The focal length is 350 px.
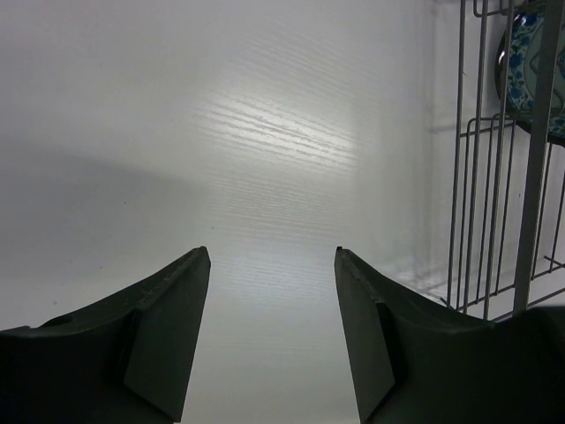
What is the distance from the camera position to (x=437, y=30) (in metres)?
0.295

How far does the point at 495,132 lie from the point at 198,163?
0.981 feet

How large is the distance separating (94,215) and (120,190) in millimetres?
25

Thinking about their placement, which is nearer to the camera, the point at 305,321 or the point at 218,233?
the point at 218,233

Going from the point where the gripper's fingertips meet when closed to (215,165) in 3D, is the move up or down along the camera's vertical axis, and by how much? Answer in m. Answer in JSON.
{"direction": "up", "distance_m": 0.053}

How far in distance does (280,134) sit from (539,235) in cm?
36.7

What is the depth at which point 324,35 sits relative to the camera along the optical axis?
0.262 meters

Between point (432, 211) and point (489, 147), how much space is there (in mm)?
90

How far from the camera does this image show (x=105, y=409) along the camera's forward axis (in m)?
0.069

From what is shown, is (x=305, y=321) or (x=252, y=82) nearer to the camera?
(x=252, y=82)

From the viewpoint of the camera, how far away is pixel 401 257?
0.351m

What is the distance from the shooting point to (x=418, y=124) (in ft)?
1.032

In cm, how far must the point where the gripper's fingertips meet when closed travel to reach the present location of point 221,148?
13.2

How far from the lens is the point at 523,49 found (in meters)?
0.307

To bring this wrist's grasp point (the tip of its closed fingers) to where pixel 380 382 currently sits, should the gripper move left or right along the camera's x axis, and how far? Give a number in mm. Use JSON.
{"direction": "right", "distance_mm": 28}

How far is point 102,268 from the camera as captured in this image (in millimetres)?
248

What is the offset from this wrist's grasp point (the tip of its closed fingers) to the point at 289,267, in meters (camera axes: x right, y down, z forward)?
(0.010, 0.030, 0.157)

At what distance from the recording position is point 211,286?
28.4 cm

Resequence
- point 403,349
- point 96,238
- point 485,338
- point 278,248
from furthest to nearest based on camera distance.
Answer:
point 278,248, point 96,238, point 403,349, point 485,338

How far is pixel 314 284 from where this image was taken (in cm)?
32.2

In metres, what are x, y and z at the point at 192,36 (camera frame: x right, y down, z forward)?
(-0.063, -0.117, 0.230)

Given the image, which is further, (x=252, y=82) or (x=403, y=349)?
(x=252, y=82)

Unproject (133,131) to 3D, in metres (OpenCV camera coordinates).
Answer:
(-0.102, -0.055, 0.232)

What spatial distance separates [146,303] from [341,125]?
0.775ft

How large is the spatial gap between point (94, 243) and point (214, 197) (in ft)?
0.294

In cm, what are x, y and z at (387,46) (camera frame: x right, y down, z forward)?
(8.3, -13.7, 28.3)

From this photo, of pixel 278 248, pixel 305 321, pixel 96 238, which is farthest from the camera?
pixel 305 321
